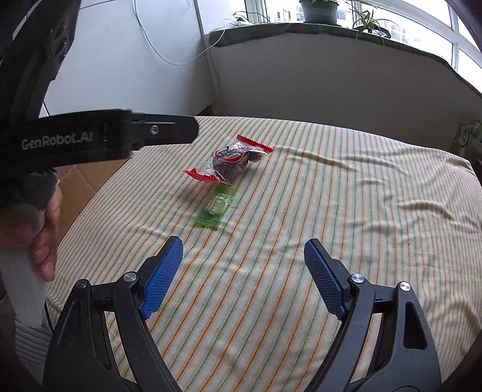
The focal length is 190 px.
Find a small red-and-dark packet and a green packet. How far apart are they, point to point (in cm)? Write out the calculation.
Small red-and-dark packet: at (226, 165), depth ~ 17.7 cm
Green packet: at (221, 195), depth ~ 18.0 cm
Gap in the image plane ~ 2.9 cm
Depth gap = 18.0 - 17.7 = 0.3 cm
Distance = sqrt(gap in the image plane**2 + depth gap**2) = sqrt(2.9**2 + 0.3**2) = 2.9 cm
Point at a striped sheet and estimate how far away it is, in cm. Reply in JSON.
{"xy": [243, 319], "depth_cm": 10.2}
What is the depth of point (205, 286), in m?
0.122
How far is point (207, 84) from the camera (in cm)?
66.1
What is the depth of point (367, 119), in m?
0.515
